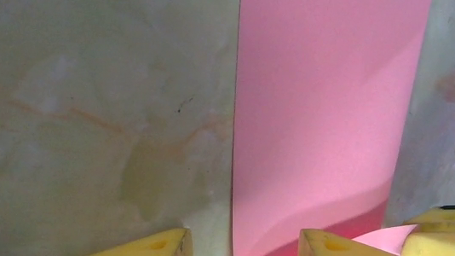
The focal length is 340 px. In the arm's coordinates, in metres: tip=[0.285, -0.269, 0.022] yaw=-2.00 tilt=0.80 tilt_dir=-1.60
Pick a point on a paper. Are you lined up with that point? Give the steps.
Paper: at (331, 38)
Going straight down, the gripper lands at: (223, 211)
Offset right in the picture ~ 0.049 m
Offset up in the picture ~ 0.052 m
Picture right, in the arm's axes = (cos(yaw), sin(yaw)) = (cos(-2.00), sin(-2.00)) = (-0.416, -0.909)
Picture up, in the arm's axes = (-sin(yaw), cos(yaw)) = (0.909, -0.416)
Move = offset right * picture right + offset up * picture up = 0.049 * (-0.416, -0.909) + 0.052 * (0.909, -0.416) = (0.027, -0.066) m
Goal = tip + move = (0.285, -0.269) + (0.027, -0.066) = (0.312, -0.335) m
Distance to move = sqrt(0.027**2 + (-0.066)**2) = 0.071 m
Lined up (within 0.02 m)? 0.071 >= 0.02, so no
